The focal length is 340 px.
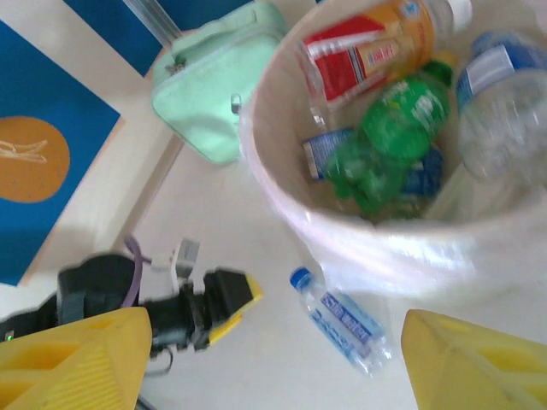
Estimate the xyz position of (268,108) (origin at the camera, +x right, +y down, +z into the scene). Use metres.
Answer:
(-0.003, -0.088, 0.306)

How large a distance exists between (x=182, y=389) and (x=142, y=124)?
1.929 feet

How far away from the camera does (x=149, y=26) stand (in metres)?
0.77

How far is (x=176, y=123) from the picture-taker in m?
0.58

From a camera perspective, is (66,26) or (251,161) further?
(66,26)

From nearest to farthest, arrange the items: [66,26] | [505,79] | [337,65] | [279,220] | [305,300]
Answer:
1. [505,79]
2. [337,65]
3. [305,300]
4. [279,220]
5. [66,26]

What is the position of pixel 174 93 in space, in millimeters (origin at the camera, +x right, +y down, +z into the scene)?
(-154, -177, 531)

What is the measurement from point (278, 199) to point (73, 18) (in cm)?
67.7

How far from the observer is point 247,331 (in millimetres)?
522

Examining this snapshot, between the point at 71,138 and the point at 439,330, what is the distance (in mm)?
772

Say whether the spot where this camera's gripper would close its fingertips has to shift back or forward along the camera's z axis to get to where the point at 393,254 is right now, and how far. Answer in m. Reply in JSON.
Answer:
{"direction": "forward", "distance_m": 0.094}

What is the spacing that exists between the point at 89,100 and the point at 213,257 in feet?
1.40

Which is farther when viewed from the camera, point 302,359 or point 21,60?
point 21,60

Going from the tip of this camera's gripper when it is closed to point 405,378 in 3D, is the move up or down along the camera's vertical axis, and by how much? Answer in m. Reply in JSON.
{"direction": "down", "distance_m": 0.175}

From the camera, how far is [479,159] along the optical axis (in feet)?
0.69

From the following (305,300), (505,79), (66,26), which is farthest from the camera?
(66,26)

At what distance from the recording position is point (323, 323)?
42.0 cm

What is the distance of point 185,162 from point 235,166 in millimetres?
151

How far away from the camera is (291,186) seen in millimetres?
266

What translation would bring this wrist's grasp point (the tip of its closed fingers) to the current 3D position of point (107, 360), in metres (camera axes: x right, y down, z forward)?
(-0.037, 0.000, -0.022)

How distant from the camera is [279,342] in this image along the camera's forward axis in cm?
49.2

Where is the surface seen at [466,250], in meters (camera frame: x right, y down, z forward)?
(0.104, 0.024, 0.178)

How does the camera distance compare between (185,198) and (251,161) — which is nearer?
(251,161)

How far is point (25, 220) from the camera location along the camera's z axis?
0.64 metres

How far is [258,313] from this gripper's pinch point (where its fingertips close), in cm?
45.5

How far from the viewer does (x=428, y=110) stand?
0.26 m

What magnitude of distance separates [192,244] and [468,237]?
1.156 feet
